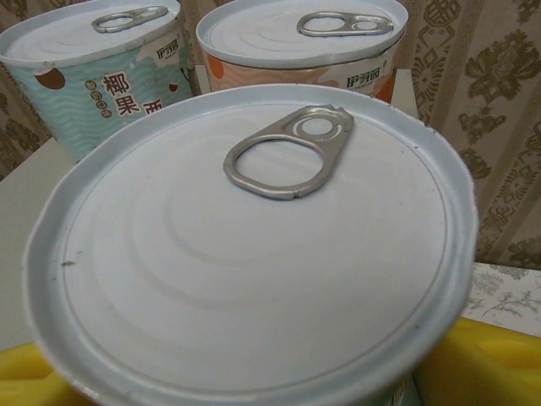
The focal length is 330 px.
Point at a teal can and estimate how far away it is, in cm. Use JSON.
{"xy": [93, 63], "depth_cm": 11.5}
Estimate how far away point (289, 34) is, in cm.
11.3
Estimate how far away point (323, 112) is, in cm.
9.1
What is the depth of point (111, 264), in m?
0.065
